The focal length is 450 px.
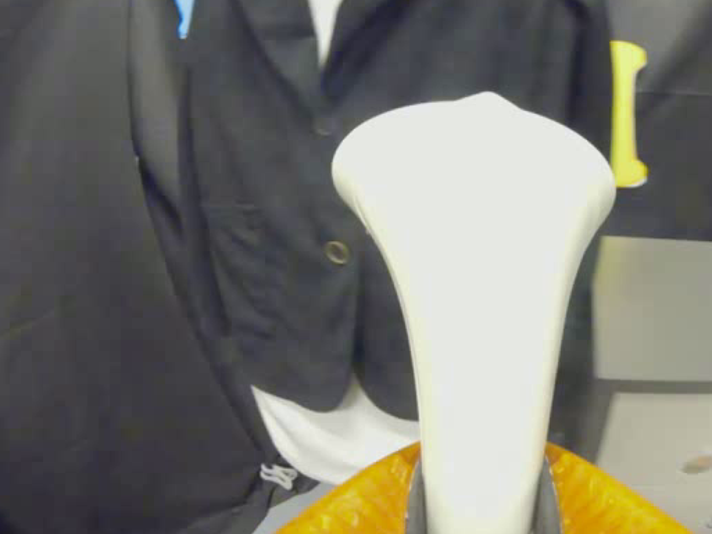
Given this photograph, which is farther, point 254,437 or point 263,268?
point 254,437

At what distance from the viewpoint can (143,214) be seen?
1018 mm

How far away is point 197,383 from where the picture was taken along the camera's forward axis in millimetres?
1145

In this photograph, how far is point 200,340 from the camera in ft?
3.79

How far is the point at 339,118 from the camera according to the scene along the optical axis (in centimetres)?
29.5

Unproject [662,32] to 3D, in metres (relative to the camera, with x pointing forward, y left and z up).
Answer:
(0.491, -0.431, 0.431)

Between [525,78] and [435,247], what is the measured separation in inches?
7.43

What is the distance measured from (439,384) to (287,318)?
257 mm

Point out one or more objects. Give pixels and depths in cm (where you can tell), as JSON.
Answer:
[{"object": "black buttoned jacket", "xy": [394, 40], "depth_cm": 25.9}, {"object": "white plastic garment steamer", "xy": [473, 235]}]

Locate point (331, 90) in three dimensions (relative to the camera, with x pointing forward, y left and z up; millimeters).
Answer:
(288, 24, 135)

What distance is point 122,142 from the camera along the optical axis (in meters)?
0.95

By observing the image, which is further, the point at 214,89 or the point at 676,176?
the point at 676,176

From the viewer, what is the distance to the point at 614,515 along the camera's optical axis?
8.0 cm

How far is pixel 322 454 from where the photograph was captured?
445 mm

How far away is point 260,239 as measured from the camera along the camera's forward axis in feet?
1.12

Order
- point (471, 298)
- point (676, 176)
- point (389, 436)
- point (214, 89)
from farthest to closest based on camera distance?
point (676, 176), point (389, 436), point (214, 89), point (471, 298)

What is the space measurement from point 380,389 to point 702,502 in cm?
28.6

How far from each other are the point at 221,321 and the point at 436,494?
325mm
